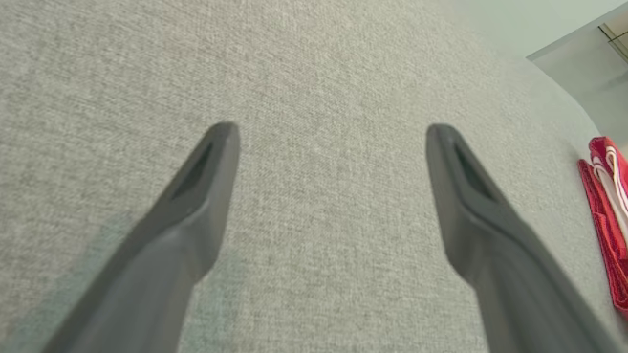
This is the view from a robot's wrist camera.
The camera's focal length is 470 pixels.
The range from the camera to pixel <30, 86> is 12 cm.
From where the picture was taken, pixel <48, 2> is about 13 cm away.
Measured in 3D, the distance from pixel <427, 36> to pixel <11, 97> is 26 cm.
